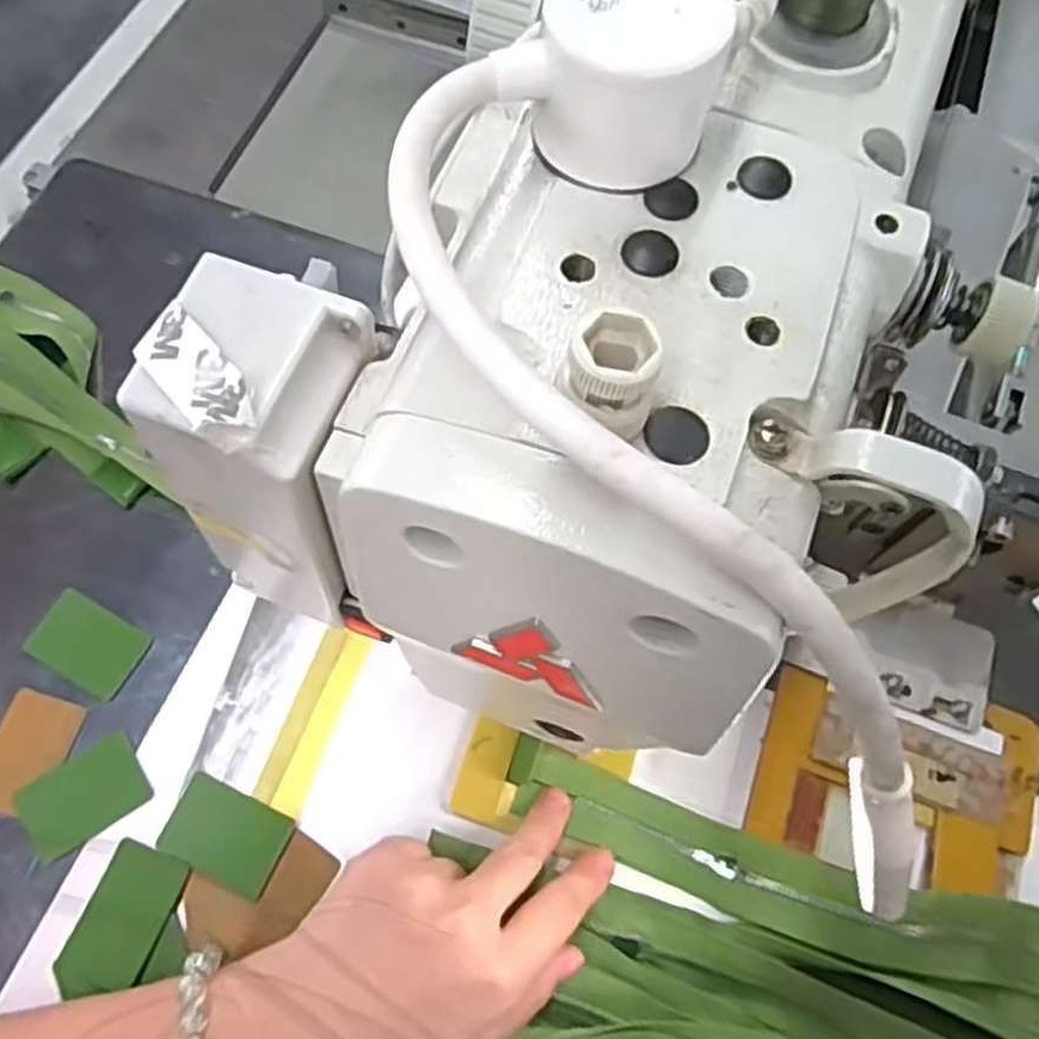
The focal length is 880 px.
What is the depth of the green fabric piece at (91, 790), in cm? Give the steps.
Edge pixels: (27, 833), (139, 763)
True size ≈ 5.8 cm
Size in the image = √((139 - 27)² + (833 - 763)²) = 132 px
Distance from the camera = focal length · true size / size in the image = 880 · 5.8 / 132 = 38.7 cm
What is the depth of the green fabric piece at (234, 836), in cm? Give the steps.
Edge pixels: (174, 807), (277, 864)
True size ≈ 5.1 cm
Size in the image = √((277 - 174)² + (864 - 807)²) = 118 px
Distance from the camera = focal length · true size / size in the image = 880 · 5.1 / 118 = 38.0 cm
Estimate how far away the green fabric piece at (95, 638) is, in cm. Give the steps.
Edge pixels: (45, 614), (132, 673)
True size ≈ 5.0 cm
Size in the image = √((132 - 45)² + (673 - 614)²) = 105 px
Distance from the camera = focal length · true size / size in the image = 880 · 5.0 / 105 = 41.9 cm
